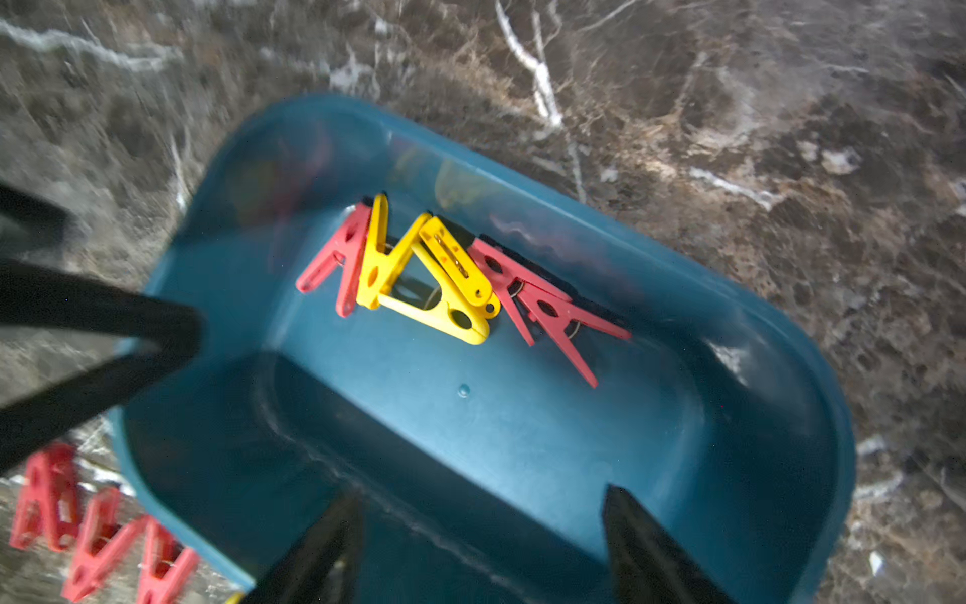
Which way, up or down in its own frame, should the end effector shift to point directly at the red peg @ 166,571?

down

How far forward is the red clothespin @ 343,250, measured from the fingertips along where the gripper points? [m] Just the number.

0.110

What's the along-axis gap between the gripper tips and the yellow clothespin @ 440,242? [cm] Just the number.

10.6

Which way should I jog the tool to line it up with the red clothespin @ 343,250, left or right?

left

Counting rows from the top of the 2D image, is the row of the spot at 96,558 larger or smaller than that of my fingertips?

larger

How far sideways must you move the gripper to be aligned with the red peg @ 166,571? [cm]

17.5 left

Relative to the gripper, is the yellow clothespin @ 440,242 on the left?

yes

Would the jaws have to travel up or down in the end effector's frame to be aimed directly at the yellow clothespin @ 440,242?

up

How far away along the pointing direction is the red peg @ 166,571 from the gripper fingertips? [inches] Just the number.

1.7

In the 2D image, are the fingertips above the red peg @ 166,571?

yes

